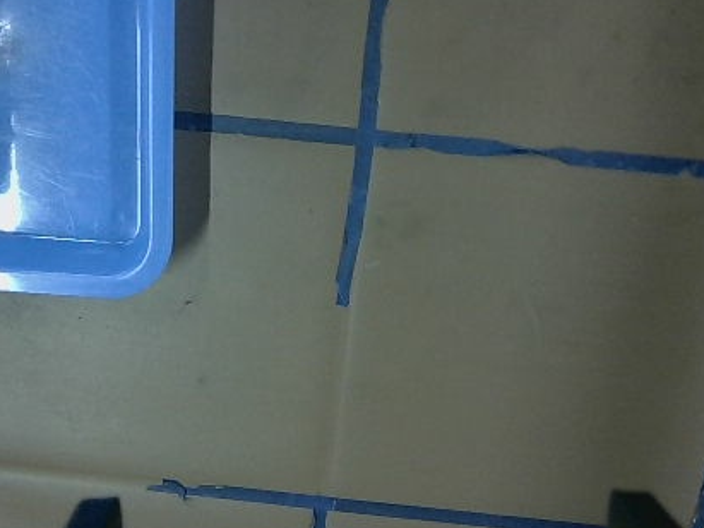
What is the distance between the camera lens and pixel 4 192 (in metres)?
0.449

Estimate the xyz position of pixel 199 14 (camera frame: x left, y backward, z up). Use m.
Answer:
(0.081, -0.415, 0.133)

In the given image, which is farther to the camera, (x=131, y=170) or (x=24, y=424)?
(x=24, y=424)

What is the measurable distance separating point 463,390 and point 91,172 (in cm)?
25.5

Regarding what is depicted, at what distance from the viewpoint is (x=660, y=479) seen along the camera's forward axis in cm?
51.2

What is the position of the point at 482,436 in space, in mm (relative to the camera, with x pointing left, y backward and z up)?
(-80, -502, -106)

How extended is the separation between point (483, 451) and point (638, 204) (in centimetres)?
17.6

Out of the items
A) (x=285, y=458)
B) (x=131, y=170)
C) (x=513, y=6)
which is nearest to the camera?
(x=513, y=6)

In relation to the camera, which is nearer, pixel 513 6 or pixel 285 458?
pixel 513 6

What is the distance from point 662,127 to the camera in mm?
436

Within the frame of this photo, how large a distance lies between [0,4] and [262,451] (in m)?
0.305

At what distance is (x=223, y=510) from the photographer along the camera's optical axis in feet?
1.714

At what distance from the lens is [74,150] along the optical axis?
44.0cm

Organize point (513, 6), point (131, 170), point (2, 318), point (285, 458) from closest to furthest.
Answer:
1. point (513, 6)
2. point (131, 170)
3. point (2, 318)
4. point (285, 458)

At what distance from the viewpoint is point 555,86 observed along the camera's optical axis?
1.406 feet

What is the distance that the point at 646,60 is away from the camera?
424mm

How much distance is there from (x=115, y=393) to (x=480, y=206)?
0.251 metres

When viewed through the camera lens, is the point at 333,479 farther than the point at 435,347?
Yes

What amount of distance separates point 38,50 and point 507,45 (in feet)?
0.831

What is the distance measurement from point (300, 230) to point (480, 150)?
0.110 m

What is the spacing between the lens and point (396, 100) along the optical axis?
431mm

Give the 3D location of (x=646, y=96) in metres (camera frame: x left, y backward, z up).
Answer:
(-0.156, -0.431, 0.089)

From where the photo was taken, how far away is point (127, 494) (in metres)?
0.520
